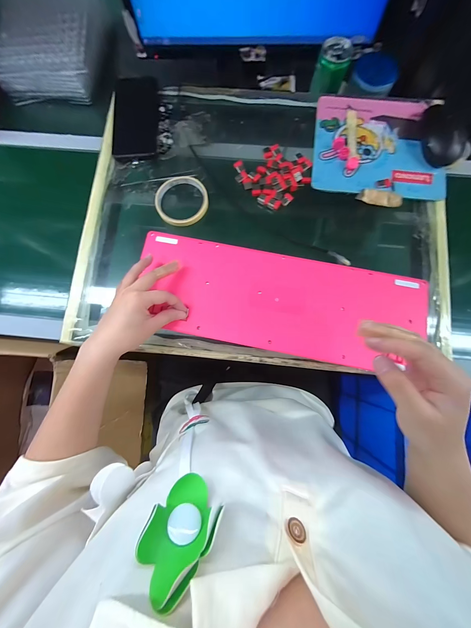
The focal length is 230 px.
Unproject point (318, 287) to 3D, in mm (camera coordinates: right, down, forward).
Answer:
(122, -37, 348)

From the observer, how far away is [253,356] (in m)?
0.36

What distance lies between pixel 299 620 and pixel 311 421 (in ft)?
0.66

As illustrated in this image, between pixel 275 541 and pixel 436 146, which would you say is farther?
pixel 436 146

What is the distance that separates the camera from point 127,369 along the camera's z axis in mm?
520

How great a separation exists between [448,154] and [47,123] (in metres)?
0.88

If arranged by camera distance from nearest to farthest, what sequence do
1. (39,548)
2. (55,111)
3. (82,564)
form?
(82,564), (39,548), (55,111)

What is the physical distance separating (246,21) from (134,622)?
0.83 m

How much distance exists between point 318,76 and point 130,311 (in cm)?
54.3

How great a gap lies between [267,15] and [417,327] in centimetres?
64.3

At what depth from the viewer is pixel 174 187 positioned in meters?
0.41

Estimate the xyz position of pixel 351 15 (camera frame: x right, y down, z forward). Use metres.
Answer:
(0.216, -0.555, 0.452)

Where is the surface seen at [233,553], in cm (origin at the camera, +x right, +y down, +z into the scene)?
(-0.2, 16.7, 15.9)

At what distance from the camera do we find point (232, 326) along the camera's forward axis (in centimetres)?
33.6

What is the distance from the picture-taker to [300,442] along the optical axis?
263mm

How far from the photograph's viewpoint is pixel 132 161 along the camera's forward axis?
0.42 m

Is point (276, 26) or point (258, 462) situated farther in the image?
point (276, 26)

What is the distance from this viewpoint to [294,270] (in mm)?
356

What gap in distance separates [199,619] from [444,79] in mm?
770

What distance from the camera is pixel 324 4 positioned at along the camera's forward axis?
44.4cm

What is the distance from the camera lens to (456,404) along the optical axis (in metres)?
0.18

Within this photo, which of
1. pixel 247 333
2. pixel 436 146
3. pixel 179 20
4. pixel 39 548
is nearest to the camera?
pixel 39 548

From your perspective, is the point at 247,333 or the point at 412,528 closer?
the point at 412,528
